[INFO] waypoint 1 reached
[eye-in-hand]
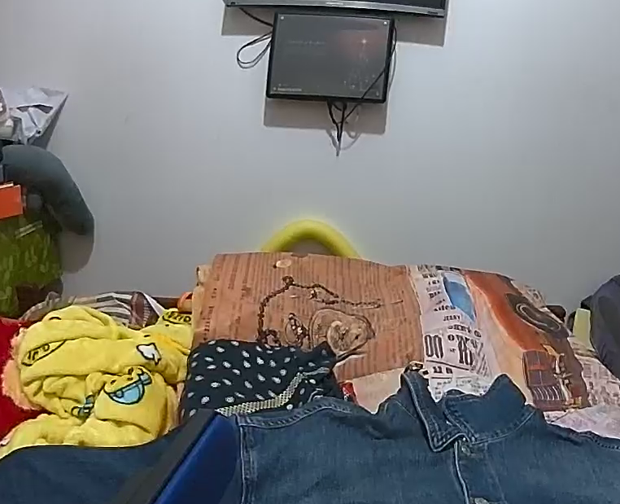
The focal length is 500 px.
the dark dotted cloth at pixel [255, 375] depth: 0.63 m
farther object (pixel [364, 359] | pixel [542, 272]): pixel [542, 272]
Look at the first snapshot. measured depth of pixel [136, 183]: 1.78 m
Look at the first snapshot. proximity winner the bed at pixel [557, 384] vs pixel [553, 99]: the bed at pixel [557, 384]
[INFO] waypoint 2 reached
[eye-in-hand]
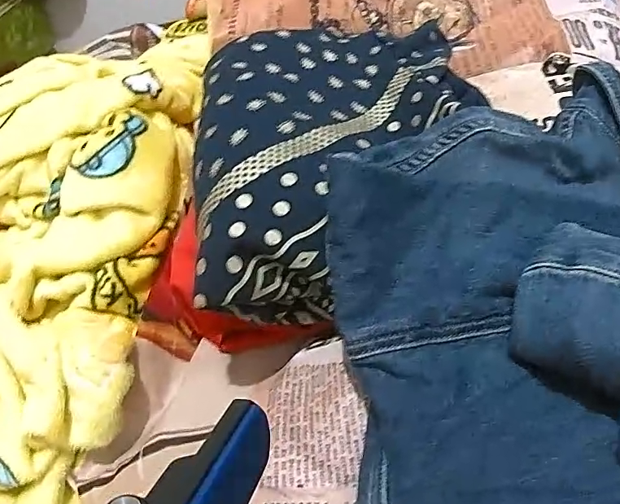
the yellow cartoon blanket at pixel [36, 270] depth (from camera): 0.31 m
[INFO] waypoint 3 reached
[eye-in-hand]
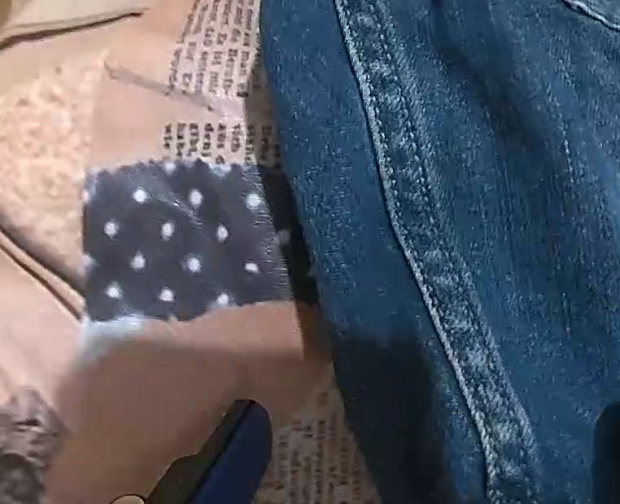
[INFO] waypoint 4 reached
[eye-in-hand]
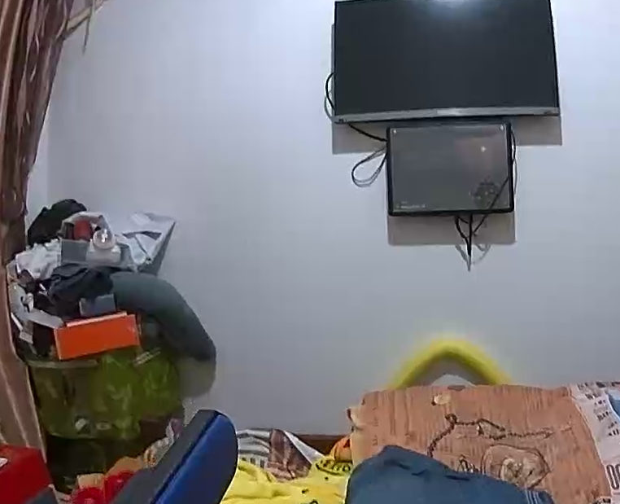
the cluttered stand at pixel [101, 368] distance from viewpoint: 1.46 m
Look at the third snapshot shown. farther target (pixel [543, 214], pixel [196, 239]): pixel [196, 239]
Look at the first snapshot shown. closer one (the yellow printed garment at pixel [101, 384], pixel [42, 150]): the yellow printed garment at pixel [101, 384]
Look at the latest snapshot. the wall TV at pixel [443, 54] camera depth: 1.49 m
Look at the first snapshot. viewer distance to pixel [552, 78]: 1.56 m
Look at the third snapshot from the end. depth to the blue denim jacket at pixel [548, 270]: 0.21 m
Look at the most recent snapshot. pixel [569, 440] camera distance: 0.74 m
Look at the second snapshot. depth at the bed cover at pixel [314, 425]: 0.26 m
